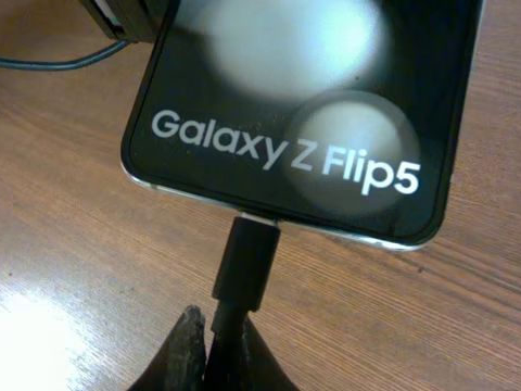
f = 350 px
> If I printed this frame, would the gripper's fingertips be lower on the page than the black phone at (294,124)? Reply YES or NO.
YES
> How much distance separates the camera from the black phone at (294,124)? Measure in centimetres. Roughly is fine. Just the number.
8
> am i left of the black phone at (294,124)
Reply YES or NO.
YES
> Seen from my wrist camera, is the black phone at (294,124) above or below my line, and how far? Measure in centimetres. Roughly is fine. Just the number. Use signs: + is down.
-5
